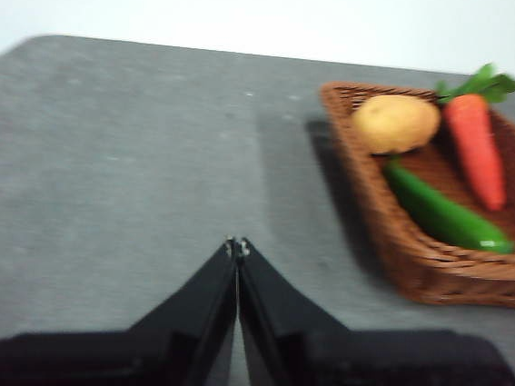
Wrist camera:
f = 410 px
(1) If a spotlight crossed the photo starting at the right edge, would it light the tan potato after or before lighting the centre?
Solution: before
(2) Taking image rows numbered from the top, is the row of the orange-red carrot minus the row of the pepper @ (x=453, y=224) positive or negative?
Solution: negative
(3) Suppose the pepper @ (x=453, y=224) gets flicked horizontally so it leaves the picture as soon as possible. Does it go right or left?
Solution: right
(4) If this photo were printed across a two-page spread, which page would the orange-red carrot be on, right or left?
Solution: right
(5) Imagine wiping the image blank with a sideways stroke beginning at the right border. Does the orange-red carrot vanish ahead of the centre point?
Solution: yes
